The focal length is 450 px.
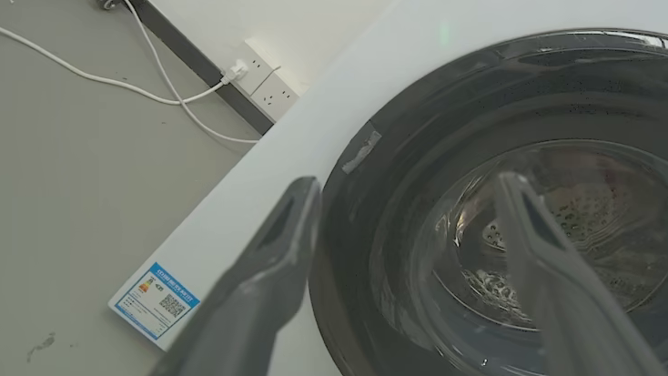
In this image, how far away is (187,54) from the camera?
1146 mm

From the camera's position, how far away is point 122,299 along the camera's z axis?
615mm

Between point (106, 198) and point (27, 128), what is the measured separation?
6.24 inches

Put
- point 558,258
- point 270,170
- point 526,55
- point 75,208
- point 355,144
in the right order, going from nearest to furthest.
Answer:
point 558,258, point 526,55, point 355,144, point 270,170, point 75,208

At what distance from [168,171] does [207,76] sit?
1.175 feet

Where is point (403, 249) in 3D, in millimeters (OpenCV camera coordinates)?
(69, 62, 446)

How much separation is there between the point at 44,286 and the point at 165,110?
0.470m

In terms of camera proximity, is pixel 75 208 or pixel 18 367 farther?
pixel 75 208

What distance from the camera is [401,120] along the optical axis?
0.361m

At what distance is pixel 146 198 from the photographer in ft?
2.690

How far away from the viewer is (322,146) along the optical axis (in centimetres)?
42.2

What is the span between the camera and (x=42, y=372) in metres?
0.566

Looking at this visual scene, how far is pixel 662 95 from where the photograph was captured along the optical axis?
0.294m

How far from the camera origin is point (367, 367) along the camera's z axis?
491 mm

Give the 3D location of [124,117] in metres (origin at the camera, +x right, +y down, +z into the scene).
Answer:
(-0.389, -0.134, 0.908)

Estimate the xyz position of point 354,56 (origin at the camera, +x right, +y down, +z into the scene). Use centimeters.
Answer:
(1.7, -11.2, 37.7)

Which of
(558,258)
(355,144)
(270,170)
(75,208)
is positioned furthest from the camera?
(75,208)

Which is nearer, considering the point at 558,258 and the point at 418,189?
the point at 558,258

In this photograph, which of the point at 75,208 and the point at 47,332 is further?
the point at 75,208

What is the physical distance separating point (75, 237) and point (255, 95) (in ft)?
1.789

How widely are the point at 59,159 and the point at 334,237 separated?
544 mm

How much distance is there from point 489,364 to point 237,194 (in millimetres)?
332

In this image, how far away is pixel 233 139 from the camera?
3.520ft
